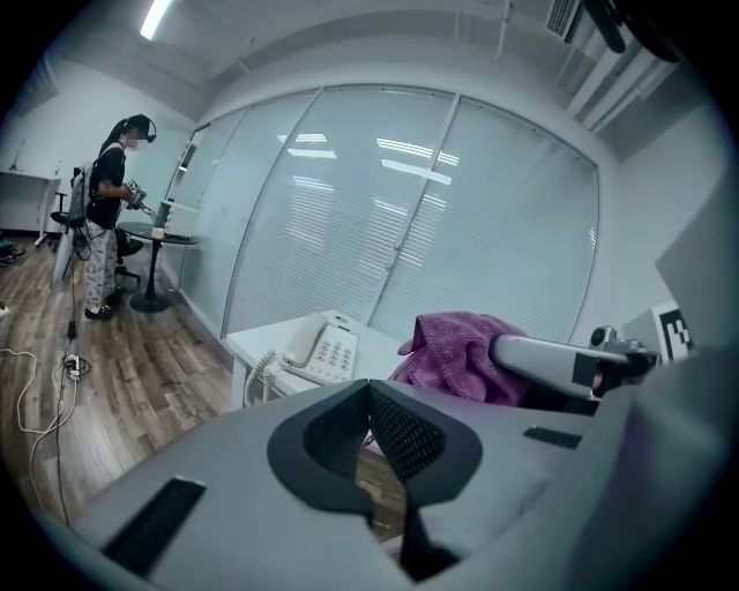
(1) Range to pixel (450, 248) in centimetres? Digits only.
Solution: 79.7
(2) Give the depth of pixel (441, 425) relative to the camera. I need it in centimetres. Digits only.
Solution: 6.1
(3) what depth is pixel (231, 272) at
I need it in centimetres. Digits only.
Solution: 116.6
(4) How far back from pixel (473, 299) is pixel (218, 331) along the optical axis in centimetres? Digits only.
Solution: 48.0
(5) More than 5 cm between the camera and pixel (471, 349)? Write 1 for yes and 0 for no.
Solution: 1
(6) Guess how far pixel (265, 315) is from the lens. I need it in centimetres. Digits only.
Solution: 109.1
